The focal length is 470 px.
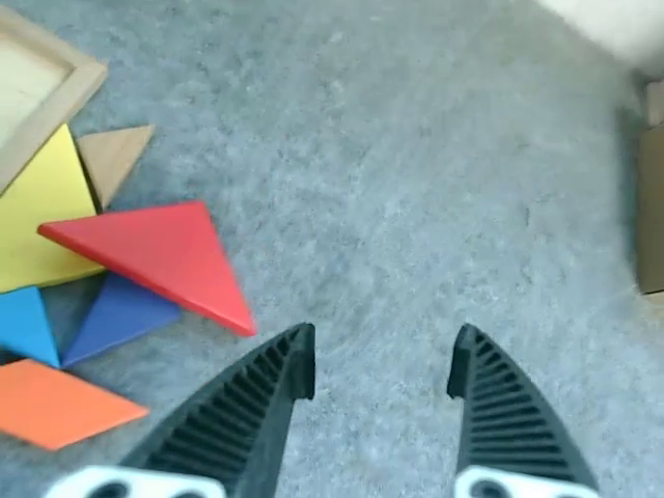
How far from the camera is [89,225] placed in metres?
0.183

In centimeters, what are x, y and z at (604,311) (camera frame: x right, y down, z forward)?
(18.6, 4.4, 33.5)

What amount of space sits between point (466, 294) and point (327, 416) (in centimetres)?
11.4

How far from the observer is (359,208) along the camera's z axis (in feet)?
0.880

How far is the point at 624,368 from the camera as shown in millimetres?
327

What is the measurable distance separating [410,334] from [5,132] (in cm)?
21.4

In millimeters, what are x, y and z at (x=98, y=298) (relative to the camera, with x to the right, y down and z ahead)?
(-99, 20, 190)

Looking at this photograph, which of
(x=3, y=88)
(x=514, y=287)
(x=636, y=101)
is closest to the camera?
(x=3, y=88)

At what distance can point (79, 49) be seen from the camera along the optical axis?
0.226 meters

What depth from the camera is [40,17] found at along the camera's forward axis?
0.222 m

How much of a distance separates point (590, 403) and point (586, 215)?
0.138 m

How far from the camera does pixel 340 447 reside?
0.740ft

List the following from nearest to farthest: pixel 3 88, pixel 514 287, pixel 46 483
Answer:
1. pixel 46 483
2. pixel 3 88
3. pixel 514 287

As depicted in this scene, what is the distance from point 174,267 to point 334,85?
154 mm

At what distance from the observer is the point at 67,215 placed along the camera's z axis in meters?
0.195

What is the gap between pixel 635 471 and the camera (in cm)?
30.4

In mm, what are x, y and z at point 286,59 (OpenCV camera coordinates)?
(-33, -112, 277)

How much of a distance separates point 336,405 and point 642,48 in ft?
1.455

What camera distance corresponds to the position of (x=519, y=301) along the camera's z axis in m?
0.302

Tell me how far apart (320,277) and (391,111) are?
125mm

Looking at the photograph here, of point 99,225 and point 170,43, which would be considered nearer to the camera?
point 99,225

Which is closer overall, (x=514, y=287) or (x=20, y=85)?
(x=20, y=85)

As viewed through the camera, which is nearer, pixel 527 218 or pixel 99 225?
pixel 99 225
